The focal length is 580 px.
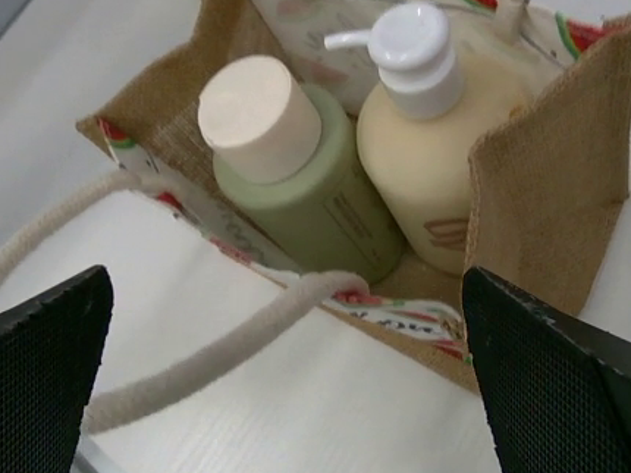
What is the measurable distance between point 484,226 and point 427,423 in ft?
0.522

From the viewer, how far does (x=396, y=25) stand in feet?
0.680

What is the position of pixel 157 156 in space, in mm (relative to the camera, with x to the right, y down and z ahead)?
(-85, -43, 306)

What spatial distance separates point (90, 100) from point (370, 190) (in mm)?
358

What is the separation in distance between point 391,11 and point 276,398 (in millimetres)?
234

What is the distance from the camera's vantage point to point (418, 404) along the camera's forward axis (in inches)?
12.62

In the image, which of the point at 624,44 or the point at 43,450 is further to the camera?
the point at 624,44

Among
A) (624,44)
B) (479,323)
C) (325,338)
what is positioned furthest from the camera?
(325,338)

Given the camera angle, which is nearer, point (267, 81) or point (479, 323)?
point (479, 323)

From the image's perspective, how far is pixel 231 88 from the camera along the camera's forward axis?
247 millimetres

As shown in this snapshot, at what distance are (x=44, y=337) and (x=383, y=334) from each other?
0.245 meters

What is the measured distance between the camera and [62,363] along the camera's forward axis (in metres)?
0.117

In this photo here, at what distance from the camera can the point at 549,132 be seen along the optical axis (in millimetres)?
213

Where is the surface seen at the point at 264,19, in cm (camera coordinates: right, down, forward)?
(-3.0, -12.7, 32.8)

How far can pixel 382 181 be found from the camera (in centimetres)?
25.4

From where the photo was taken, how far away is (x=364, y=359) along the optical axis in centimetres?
34.1

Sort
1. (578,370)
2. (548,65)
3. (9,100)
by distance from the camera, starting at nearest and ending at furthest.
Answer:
1. (578,370)
2. (548,65)
3. (9,100)

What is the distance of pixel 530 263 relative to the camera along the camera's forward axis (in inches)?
10.71

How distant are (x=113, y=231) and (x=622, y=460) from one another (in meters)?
0.421

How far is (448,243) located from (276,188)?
0.091 metres

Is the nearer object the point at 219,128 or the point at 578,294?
the point at 219,128

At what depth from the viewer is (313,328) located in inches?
14.17

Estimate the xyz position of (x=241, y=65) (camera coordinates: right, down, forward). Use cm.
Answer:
(-3.3, -7.6, 25.1)
